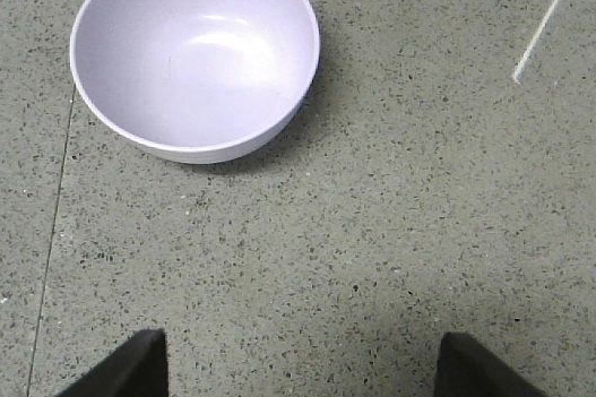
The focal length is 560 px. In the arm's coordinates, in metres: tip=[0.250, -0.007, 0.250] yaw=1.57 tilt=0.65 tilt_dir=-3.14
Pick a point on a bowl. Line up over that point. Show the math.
Bowl: pixel (197, 68)
Spot straight below the gripper: (297, 385)
Offset right in the picture ≈ -0.066 m
Offset up in the picture ≈ 0.190 m
Picture right, in the arm's axes = (cos(yaw), sin(yaw)) = (cos(1.57), sin(1.57)) = (0.001, 1.000)
Picture up, in the arm's axes = (-sin(yaw), cos(yaw)) = (-1.000, 0.001)
Move = offset right * picture right + offset up * picture up = -0.066 * (0.001, 1.000) + 0.190 * (-1.000, 0.001) = (-0.190, -0.066) m
Target = tip + move = (0.250, -0.007) + (-0.190, -0.066) = (0.060, -0.073) m
Distance to move = sqrt((-0.190)^2 + (-0.066)^2) = 0.201 m
Lined up already (within 0.02 m)? 0.201 >= 0.02, so no
